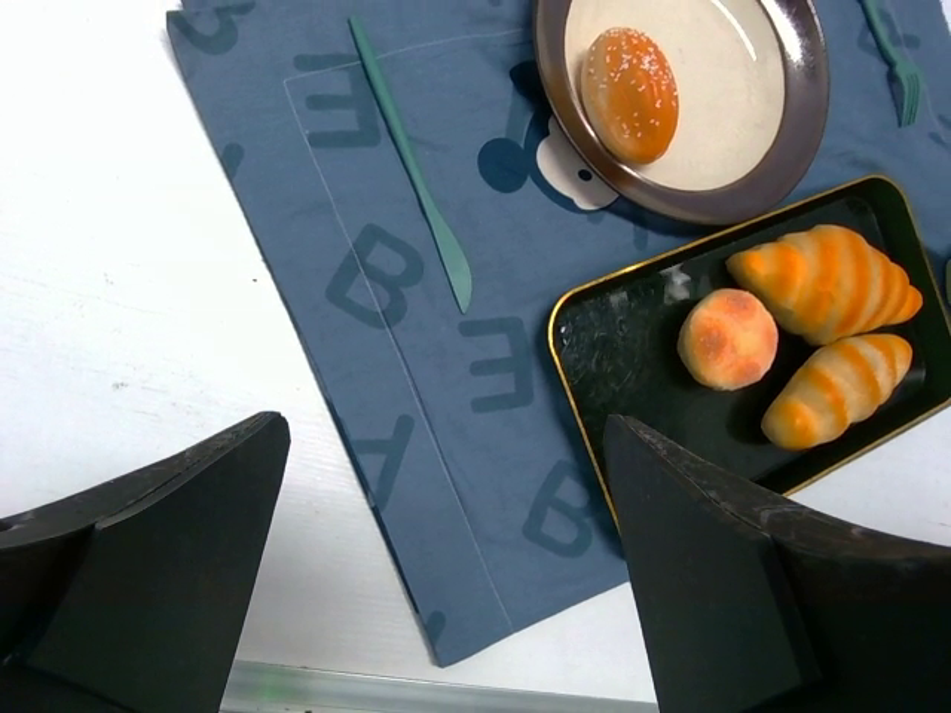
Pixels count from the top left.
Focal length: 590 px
max dimension of the bread: 8.1 cm
the mat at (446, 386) z-depth: 35.2 cm
the green knife observed depth: 35.3 cm
